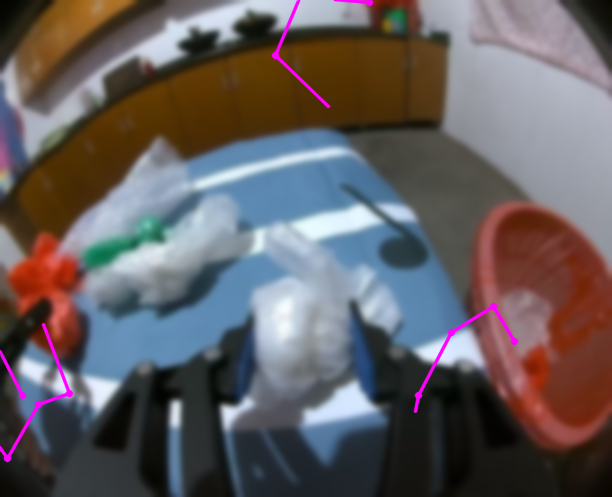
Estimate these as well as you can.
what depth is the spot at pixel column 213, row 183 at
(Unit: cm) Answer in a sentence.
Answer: From the viewpoint of this photo, the spot at pixel column 213, row 183 is 27.7 cm away.
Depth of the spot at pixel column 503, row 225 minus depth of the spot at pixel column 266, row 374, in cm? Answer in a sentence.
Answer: The front-to-back separation from the spot at pixel column 266, row 374 back to the spot at pixel column 503, row 225 is 9.9 cm.
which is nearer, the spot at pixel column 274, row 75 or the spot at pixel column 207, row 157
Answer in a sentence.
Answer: The nearer to the camera, of the spot at pixel column 274, row 75 and the spot at pixel column 207, row 157, is the spot at pixel column 207, row 157.
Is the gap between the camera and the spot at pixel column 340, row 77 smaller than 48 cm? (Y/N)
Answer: N.
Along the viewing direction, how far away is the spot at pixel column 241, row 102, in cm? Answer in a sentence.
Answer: From where the picture was taken, the spot at pixel column 241, row 102 is about 122.0 cm away.
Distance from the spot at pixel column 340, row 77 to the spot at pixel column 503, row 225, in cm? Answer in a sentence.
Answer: The 3D distance between the spot at pixel column 503, row 225 and the spot at pixel column 340, row 77 comes to 146.1 cm.
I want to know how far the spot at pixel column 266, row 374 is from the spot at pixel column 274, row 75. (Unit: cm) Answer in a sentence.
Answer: As the crow flies, the spot at pixel column 266, row 374 to the spot at pixel column 274, row 75 is 152.0 cm.
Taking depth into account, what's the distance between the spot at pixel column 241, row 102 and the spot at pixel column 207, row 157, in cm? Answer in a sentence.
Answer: Between the spot at pixel column 241, row 102 and the spot at pixel column 207, row 157, the distance is 117.7 cm.
